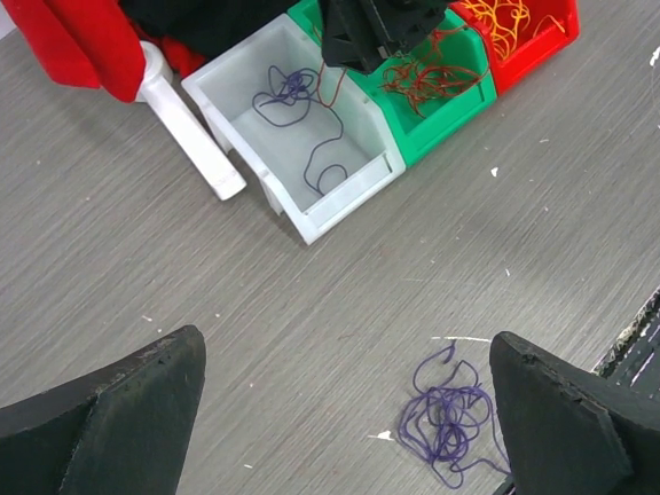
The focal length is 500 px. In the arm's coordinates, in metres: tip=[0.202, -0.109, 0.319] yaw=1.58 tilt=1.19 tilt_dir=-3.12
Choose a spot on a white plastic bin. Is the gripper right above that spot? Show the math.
White plastic bin: pixel (224, 86)
Where the gripper would land: (363, 404)
Gap right in the picture ≈ -0.131 m
Gap up in the picture ≈ 0.290 m
Picture right, in the arm's axes = (cos(yaw), sin(yaw)) = (cos(1.58), sin(1.58)) = (-0.009, 1.000)
Picture up, in the arm's axes = (-sin(yaw), cos(yaw)) = (-1.000, -0.009)
Move = gap right × picture right + gap up × picture up = -0.131 × (-0.009, 1.000) + 0.290 × (-1.000, -0.009) = (-0.289, -0.134) m
Goal = tip + move = (0.202, -0.109) + (-0.289, -0.134) = (-0.087, -0.243) m
Length of the move = √((-0.289)² + (-0.134)²) = 0.319 m
Lined up (within 0.02 m)? 0.319 ≥ 0.02, so no
